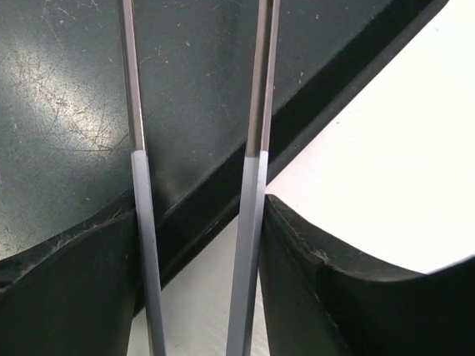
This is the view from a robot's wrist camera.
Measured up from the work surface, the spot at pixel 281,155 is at 2.0 centimetres.
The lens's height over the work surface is 15.8 centimetres.
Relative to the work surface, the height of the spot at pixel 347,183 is 0.0 centimetres.
